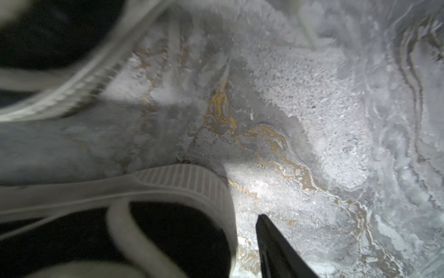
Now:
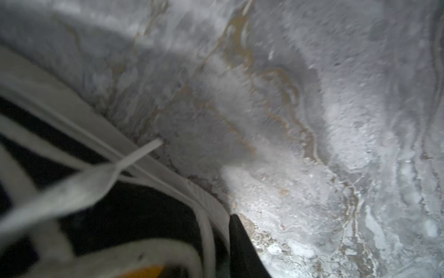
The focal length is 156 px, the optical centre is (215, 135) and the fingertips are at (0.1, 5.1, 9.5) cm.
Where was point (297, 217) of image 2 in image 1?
[309, 240]
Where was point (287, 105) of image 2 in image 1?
[277, 151]
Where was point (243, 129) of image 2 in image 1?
[241, 180]
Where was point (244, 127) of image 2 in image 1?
[242, 178]
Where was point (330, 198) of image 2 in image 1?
[338, 217]
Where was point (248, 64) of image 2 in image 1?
[233, 128]
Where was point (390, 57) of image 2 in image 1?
[362, 87]
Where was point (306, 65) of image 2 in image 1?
[285, 115]
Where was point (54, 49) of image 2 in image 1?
[71, 160]
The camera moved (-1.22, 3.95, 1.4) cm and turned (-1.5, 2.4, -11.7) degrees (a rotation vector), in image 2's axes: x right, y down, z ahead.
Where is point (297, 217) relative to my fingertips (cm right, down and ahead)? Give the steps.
In image 1: (309, 240)
Lens distortion: small
Corrected for the turn = (309, 240) rotated by (1.5, -2.4, 11.7) degrees = (277, 248)
Disparity in y = 248 − 217 = 31 px
Pixels from centre = 248 − 135 = 113 px
Depth = (focal length × move down − pixels from centre × move ahead) ÷ disparity = (156 × 3.95 − 113 × 1.4) ÷ 31 = (616.2 − 158.2) ÷ 31 = 458 ÷ 31 = 14.8 cm
Right of the camera ≈ 7.8 cm
Down from the camera ≈ 7.2 cm
From the fingertips = (right, down, depth) − fingertips = (7.8, 7.2, 14.8) − (0.1, 5.1, 9.5) = (7.7, 2.1, 5.3) cm
Between the fingers? no
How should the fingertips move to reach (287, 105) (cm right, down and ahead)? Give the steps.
In image 1: (277, 151)
Lens distortion: small
Corrected for the turn = (277, 151) rotated by (1.5, -2.4, 11.7) degrees = (265, 158)
Disparity in y = 158 − 105 = 53 px
Pixels from centre = 158 − 135 = 23 px
Depth = (focal length × move down − pixels from centre × move ahead) ÷ disparity = (156 × 3.95 − 23 × 1.4) ÷ 53 = (616.2 − 32.2) ÷ 53 = 584 ÷ 53 = 11.0 cm
Right of the camera ≈ 5.2 cm
Down from the camera ≈ -2.0 cm
From the fingertips = (right, down, depth) − fingertips = (5.2, -2.0, 11.0) − (0.1, 5.1, 9.5) = (5.1, -7.1, 1.5) cm
Between the fingers? no
